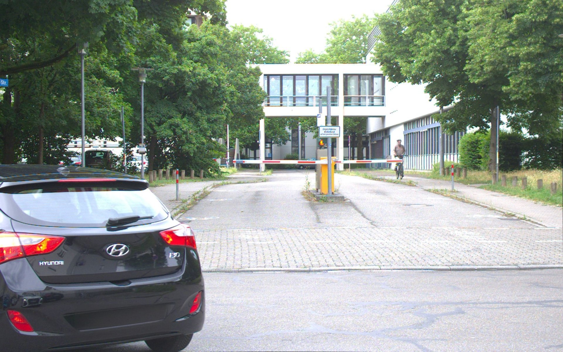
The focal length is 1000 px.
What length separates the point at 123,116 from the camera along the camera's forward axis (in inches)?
1737

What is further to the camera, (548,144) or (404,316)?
(548,144)

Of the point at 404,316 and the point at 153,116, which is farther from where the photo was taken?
the point at 153,116

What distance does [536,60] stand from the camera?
3385 cm

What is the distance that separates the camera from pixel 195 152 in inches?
2027

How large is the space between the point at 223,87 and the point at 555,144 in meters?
15.9

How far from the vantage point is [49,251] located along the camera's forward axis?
20.9ft

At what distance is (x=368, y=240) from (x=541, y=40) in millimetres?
17678

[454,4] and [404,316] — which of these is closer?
[404,316]

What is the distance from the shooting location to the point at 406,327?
9.10 meters

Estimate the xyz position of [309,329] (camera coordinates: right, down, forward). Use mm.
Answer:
(266, 1389, 8942)

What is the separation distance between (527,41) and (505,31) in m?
0.85

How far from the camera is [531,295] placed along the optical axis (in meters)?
11.4

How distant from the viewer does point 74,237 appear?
258 inches

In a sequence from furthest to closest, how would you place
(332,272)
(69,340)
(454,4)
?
(454,4) → (332,272) → (69,340)

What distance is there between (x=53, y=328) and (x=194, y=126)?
4048 centimetres

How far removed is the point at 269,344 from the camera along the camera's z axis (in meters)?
8.26

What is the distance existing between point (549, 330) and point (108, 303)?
4.32 meters

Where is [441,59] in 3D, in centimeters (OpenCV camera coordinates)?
(614, -422, 3800)

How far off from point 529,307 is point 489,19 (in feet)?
82.7

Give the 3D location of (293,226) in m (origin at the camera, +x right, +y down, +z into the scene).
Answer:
(0.28, 1.08, 20.32)

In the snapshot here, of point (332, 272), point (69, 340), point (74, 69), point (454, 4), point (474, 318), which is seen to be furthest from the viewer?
point (454, 4)

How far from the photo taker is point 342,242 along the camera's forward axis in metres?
17.3
